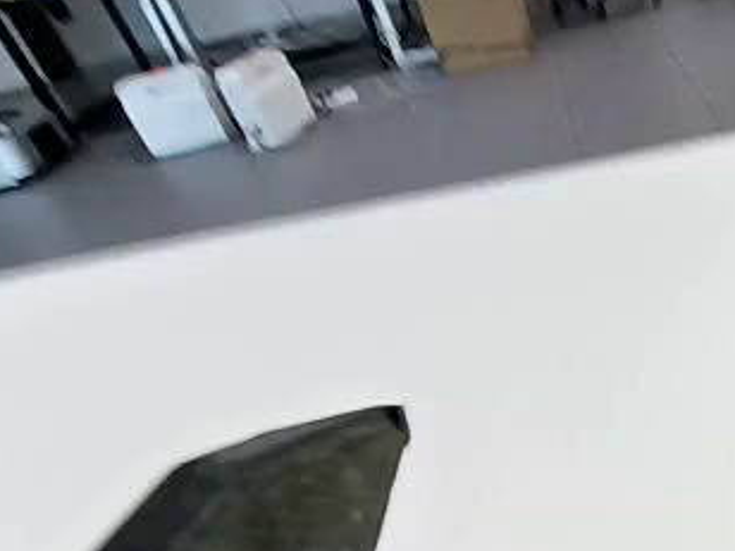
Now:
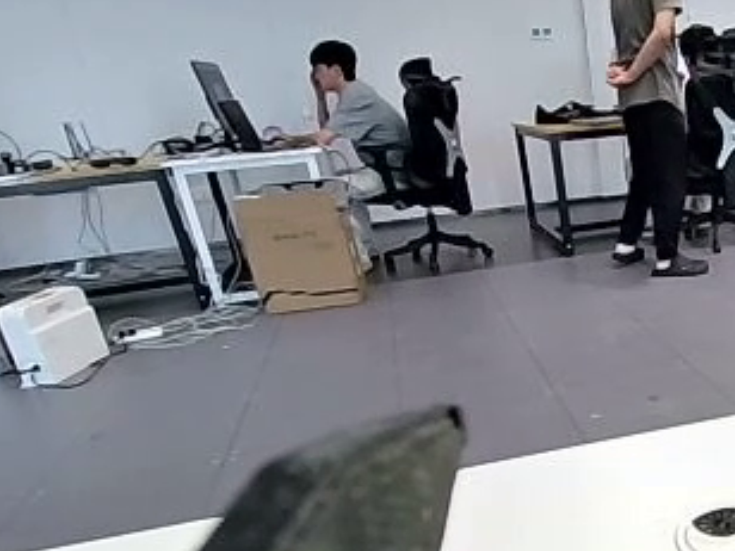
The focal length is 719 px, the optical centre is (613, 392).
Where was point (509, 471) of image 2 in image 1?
out of view
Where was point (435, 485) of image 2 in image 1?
on the gripper
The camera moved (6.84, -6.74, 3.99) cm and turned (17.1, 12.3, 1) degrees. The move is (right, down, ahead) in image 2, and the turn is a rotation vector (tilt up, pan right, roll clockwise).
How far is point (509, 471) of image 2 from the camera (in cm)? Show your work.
In image 1: out of view, so can't triangulate
Estimated depth ≈ 45.2 cm
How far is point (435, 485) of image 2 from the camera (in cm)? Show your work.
In image 1: it moves with the camera, so can't triangulate
Estimated depth ≈ 9.1 cm
